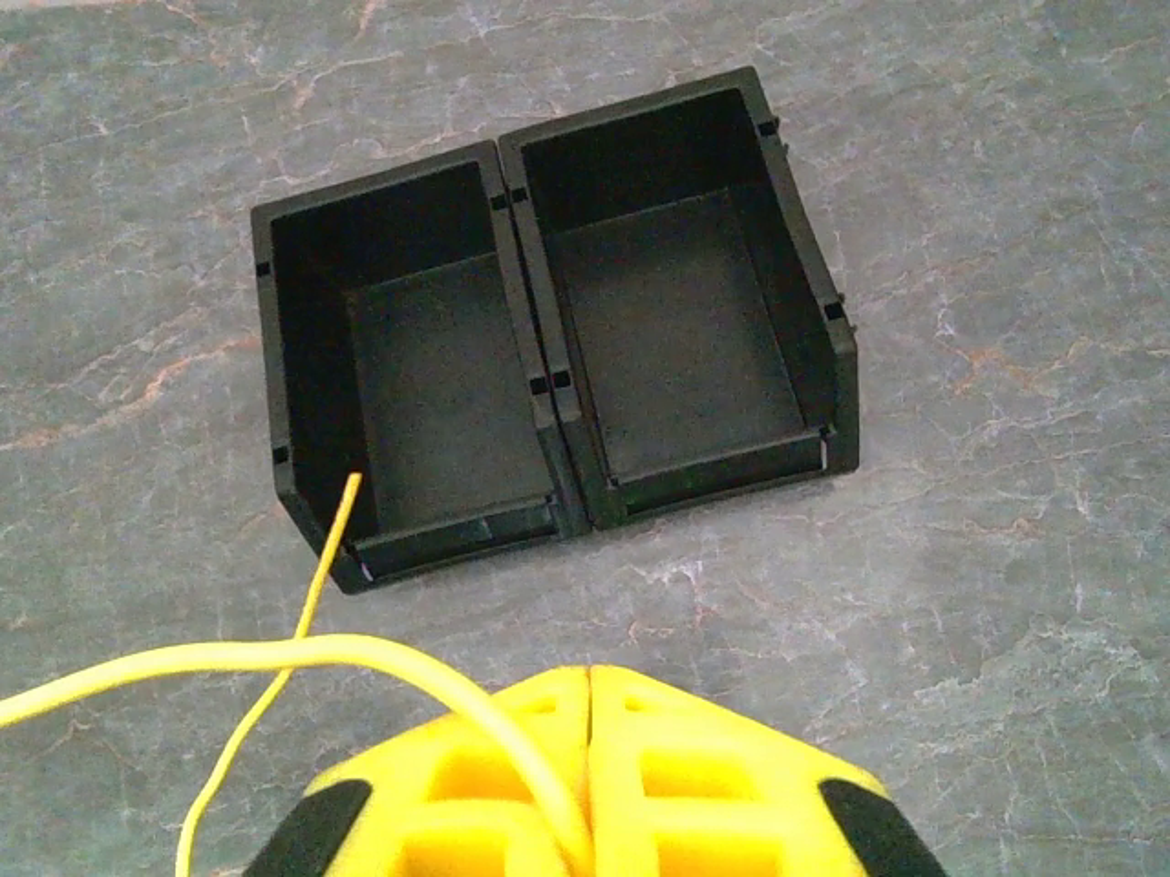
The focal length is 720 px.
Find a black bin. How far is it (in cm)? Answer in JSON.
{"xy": [697, 333], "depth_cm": 36.8}
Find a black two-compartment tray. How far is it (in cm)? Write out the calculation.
Location: (542, 366)
Edge pixels: (268, 398), (822, 263)
Span in the image = √((822 − 268)² + (398 − 263)²) = 570 px
Physical span ≈ 23.9 cm
Depth = focal length × physical span / span in the image = 720 × 23.9 / 570 = 30.2 cm
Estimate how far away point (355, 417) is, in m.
0.370
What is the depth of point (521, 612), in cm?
34.6
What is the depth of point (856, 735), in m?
0.314
